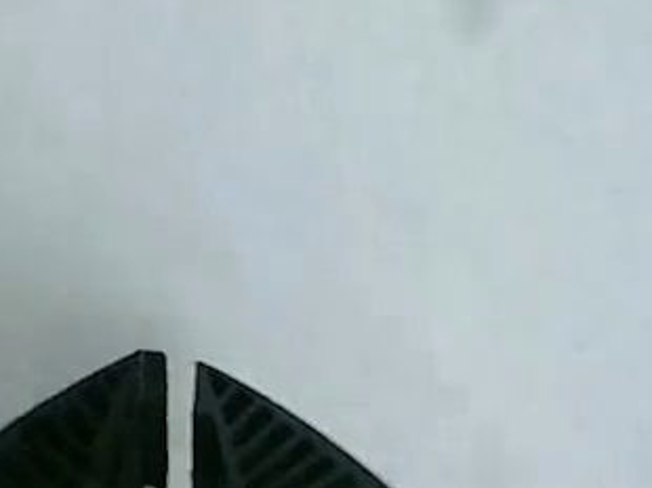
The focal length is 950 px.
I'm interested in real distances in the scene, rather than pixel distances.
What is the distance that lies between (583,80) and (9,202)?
0.291 feet

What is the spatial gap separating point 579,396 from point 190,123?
7.1 centimetres

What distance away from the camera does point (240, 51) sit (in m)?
0.14

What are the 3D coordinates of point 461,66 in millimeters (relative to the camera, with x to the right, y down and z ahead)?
(20, -27, 148)

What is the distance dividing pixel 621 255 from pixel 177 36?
7.5 cm

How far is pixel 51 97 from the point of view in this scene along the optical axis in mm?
136

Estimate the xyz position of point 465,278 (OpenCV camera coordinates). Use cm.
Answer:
(2.1, 0.5, 14.5)

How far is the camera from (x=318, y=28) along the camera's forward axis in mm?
145

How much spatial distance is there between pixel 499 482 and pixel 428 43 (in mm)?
67

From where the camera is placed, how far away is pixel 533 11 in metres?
0.15

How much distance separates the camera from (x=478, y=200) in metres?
0.15

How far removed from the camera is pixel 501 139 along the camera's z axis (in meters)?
0.15

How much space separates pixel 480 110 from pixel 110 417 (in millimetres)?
73

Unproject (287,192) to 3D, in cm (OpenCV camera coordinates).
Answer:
(-0.6, -0.8, 14.1)

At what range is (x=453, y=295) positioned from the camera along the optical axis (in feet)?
0.47

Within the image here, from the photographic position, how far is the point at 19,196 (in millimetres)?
134

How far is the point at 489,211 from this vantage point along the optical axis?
0.481ft

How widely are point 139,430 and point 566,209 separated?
7.3 centimetres
